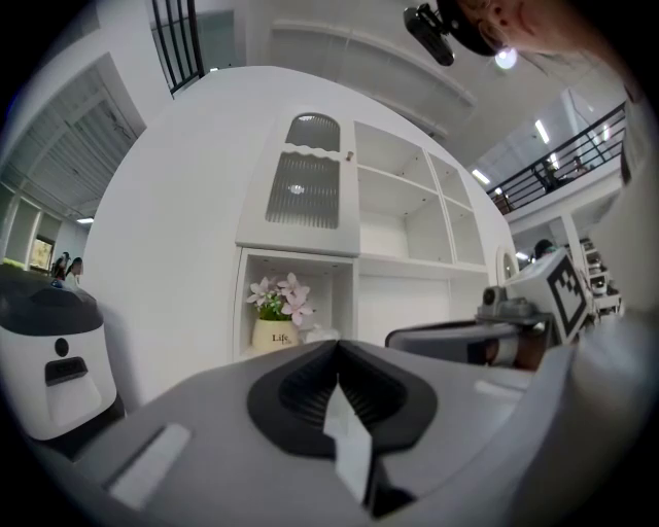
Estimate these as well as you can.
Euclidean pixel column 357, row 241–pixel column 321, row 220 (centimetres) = 10.4
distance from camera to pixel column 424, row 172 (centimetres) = 63.5
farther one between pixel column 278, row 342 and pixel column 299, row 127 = pixel column 299, row 127
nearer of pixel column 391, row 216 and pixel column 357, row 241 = pixel column 357, row 241
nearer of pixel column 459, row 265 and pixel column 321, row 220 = pixel column 321, row 220
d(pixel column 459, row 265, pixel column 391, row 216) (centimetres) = 40.6
